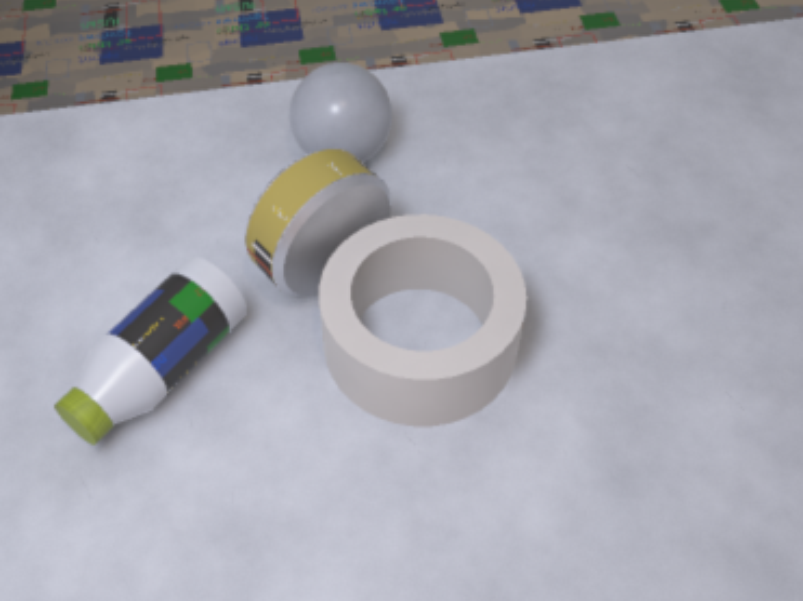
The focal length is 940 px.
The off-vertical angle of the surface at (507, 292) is 90 degrees.
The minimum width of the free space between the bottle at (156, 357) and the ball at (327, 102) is 114 millimetres.
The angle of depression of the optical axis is 54 degrees.
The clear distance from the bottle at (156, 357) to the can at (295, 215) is 18 millimetres.
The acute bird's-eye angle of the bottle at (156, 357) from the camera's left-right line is 55 degrees.
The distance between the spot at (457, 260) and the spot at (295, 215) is 98 millimetres.
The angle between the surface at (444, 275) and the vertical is 0 degrees.
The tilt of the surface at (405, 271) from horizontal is 90 degrees.
